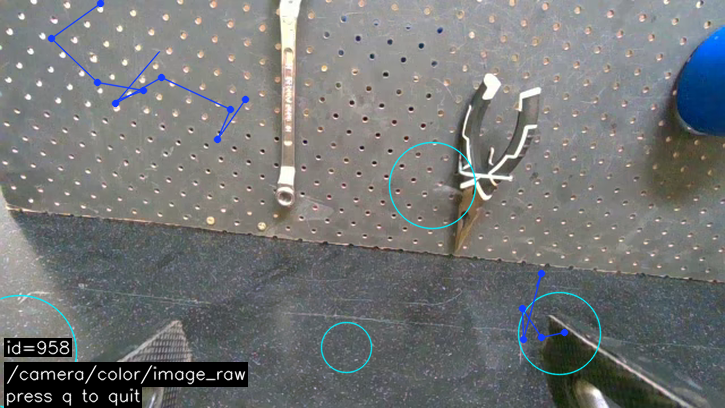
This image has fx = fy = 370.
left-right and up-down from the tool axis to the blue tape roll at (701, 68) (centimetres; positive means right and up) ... +25.9, +4.2
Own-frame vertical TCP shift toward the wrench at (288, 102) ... up
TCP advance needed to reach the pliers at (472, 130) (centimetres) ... 25.1
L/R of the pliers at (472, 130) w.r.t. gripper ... right
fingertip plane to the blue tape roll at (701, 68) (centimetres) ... 25.5
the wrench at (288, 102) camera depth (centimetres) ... 31.1
